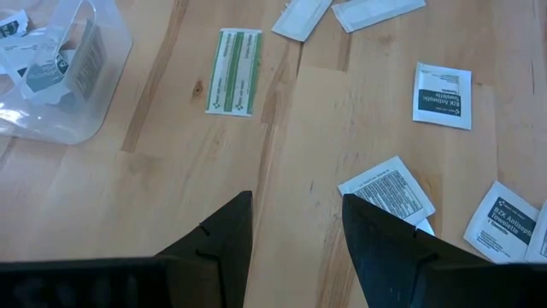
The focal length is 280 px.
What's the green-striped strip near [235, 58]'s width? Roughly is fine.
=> 4 cm.
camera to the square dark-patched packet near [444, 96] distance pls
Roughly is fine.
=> 24 cm.
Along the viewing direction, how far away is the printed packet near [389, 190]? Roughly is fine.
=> 21 cm.
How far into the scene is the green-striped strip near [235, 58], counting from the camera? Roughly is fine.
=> 25 cm.
